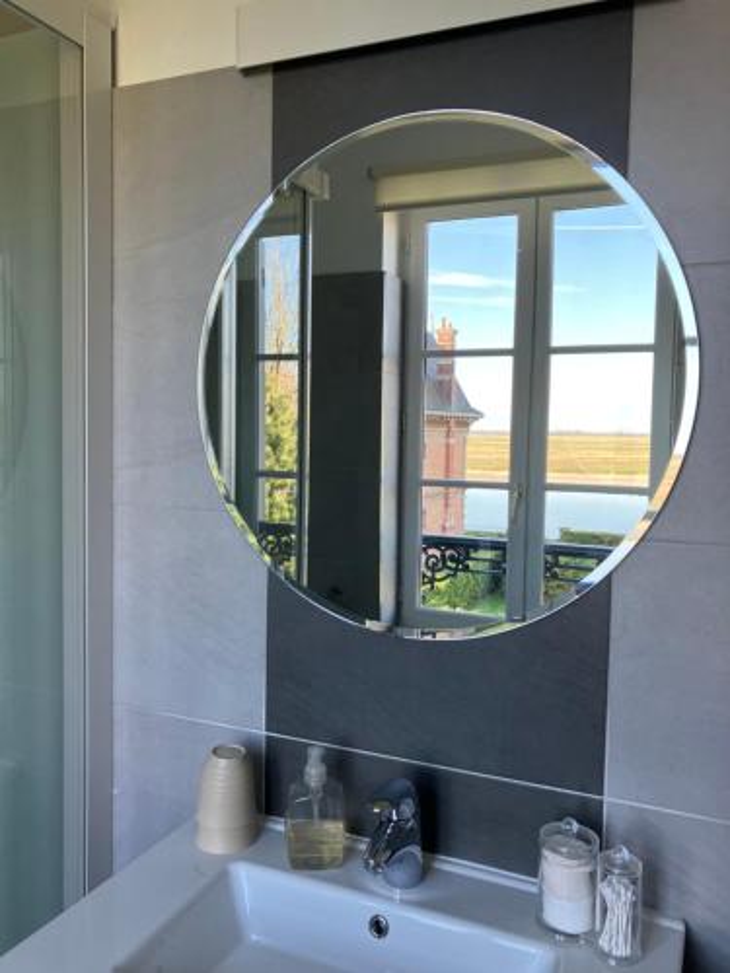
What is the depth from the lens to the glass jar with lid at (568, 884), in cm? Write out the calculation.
Edge pixels: (569, 817), (566, 936)
Actual span across the line of sight ≈ 14.4 cm
Span in pixels = √((569 - 566)² + (936 - 817)²) = 119 px
Focal length ≈ 820 px
Depth = focal length · actual span / span in pixels = 820 · 14.4 / 119 = 99.2 cm
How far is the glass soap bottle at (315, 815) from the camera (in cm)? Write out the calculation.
Edge pixels: (310, 745), (318, 870)
Actual span across the line of sight ≈ 17.4 cm
Span in pixels = √((318 - 310)² + (870 - 745)²) = 125 px
Depth = focal length · actual span / span in pixels = 820 · 17.4 / 125 = 114.1 cm
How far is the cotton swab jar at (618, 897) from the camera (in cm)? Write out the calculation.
Edge pixels: (620, 845), (617, 963)
Actual span across the line of sight ≈ 13.7 cm
Span in pixels = √((620 - 617)² + (963 - 845)²) = 118 px
Depth = focal length · actual span / span in pixels = 820 · 13.7 / 118 = 95.2 cm
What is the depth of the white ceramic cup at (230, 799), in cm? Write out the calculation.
Edge pixels: (227, 743), (226, 855)
Actual span across the line of sight ≈ 16.0 cm
Span in pixels = √((227 - 226)² + (855 - 743)²) = 112 px
Depth = focal length · actual span / span in pixels = 820 · 16.0 / 112 = 117.1 cm
